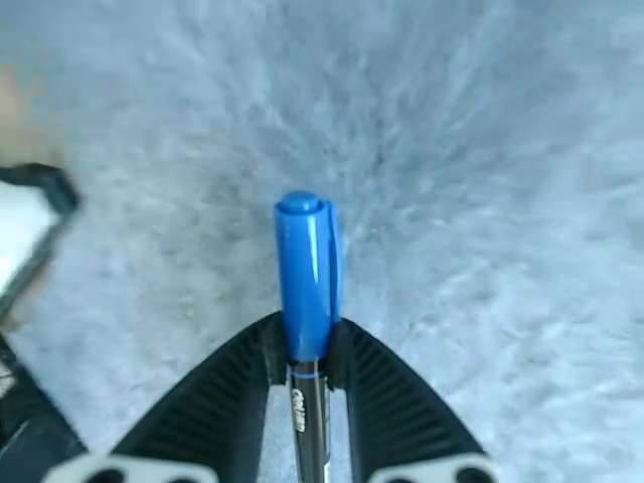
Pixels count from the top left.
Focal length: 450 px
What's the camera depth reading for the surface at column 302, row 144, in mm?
111
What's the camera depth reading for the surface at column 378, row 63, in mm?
102
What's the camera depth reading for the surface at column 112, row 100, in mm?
108
